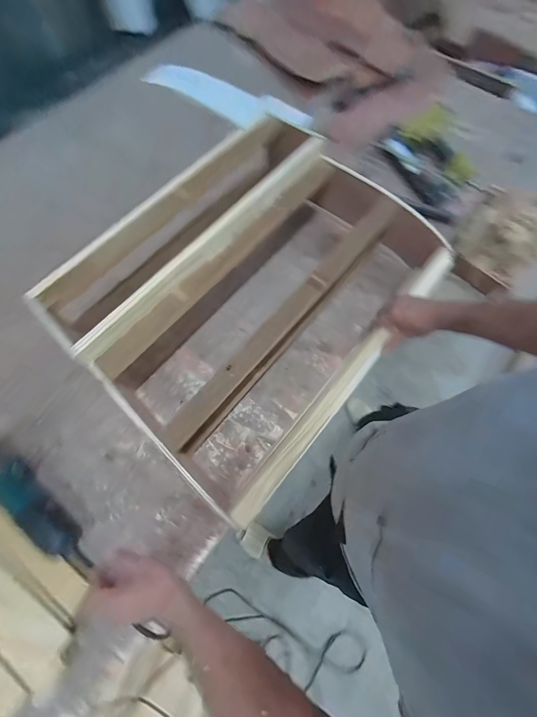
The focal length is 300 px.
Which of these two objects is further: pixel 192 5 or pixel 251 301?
pixel 192 5

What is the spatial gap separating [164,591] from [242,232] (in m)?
0.62

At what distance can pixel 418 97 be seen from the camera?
1.02 meters

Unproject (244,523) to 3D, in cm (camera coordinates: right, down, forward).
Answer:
(-3.9, 26.6, 48.5)

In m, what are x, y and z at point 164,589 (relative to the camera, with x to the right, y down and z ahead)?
(-0.134, 0.297, 0.385)

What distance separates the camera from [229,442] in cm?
64.0

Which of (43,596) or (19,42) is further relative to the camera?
(19,42)

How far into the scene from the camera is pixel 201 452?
24.74 inches

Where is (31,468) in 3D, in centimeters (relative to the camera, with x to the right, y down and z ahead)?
(-45.6, 21.1, 57.6)

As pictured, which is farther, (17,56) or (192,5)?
(192,5)

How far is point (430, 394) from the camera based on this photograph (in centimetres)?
140.6

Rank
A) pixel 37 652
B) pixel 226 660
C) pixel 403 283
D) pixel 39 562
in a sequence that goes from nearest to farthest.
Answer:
pixel 226 660 → pixel 37 652 → pixel 39 562 → pixel 403 283

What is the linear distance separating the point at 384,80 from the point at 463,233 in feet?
2.59

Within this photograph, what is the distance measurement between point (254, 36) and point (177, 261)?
1179 mm

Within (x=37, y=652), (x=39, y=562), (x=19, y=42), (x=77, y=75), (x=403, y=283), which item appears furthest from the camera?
(x=77, y=75)

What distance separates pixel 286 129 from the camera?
2.204 feet

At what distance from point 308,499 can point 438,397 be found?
0.76 meters

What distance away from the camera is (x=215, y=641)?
34.4cm

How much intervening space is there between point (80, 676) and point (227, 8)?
188.5 cm

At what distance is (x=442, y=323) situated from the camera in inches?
20.50

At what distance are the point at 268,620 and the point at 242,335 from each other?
112.7 centimetres

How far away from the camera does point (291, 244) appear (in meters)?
0.79

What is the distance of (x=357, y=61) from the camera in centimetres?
91.4
